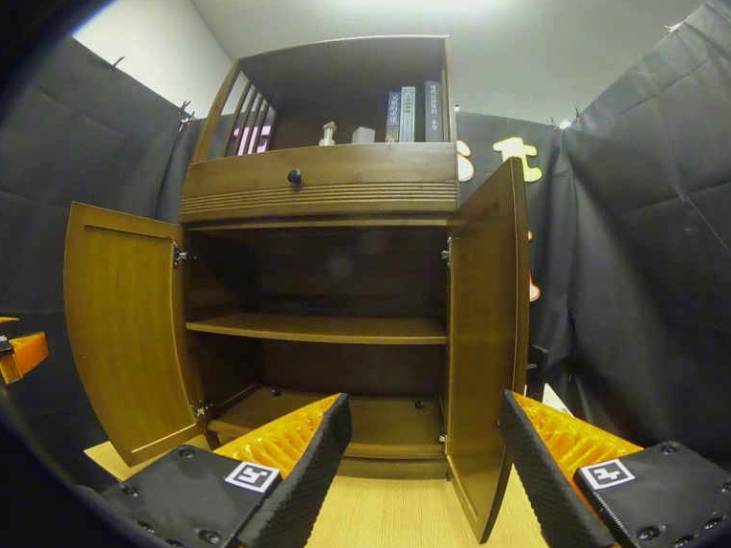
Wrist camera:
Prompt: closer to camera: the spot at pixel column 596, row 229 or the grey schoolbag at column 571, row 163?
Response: I can't spot any grey schoolbag.

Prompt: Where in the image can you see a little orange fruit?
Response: I'd need a view that shows the little orange fruit, and this one doesn't.

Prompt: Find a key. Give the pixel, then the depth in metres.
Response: I don't see the key anywhere in the frame.

Prompt: Give a pixel on a small dark round knob, and its distance along the optical axis in metres.
Response: column 295, row 176, 0.518 m

